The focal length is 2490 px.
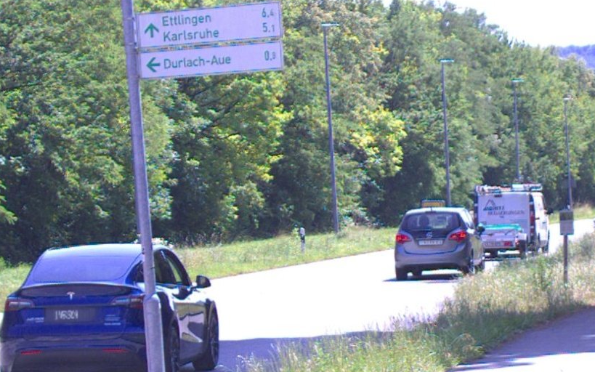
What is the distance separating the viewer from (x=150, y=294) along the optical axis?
1040 inches

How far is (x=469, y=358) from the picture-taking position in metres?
26.3

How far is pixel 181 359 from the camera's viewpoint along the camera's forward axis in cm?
2669

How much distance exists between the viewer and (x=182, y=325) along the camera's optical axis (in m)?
26.8

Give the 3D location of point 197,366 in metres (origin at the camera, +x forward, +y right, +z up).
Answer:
(30.03, -1.21, -2.17)

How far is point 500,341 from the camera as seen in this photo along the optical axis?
28313mm

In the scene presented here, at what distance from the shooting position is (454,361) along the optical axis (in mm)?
25005

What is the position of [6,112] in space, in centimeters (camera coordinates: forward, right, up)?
(7974, -932, 233)

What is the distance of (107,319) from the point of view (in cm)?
2627

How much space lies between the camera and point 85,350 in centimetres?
2625

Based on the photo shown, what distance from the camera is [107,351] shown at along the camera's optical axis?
2629 cm
